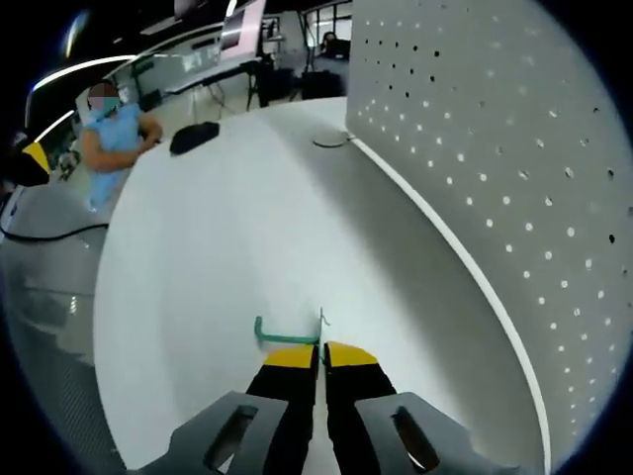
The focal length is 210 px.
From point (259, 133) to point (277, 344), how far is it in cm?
31.5

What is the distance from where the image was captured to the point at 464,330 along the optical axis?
0.417 ft

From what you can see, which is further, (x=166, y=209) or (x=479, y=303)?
(x=166, y=209)

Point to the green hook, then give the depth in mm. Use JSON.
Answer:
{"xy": [283, 338], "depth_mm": 129}

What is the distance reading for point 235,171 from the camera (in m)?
0.237

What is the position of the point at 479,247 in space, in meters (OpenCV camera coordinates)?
(0.136, 0.002, 0.142)

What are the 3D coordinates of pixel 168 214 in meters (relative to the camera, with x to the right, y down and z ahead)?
(-0.178, -0.036, 0.197)

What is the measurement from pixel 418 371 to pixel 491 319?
8.5cm

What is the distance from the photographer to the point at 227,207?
0.656 feet

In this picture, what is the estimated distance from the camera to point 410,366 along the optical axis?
0.380 feet

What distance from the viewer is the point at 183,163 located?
0.261 metres

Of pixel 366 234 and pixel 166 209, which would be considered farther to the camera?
pixel 166 209

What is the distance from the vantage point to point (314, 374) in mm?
76

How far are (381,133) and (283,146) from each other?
0.444ft

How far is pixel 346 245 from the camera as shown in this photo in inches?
6.81

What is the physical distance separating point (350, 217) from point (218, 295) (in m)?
0.133

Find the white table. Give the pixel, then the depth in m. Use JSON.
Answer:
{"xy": [198, 267], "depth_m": 0.159}

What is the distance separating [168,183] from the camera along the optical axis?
23.4 cm

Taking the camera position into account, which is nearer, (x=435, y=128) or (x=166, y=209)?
(x=435, y=128)
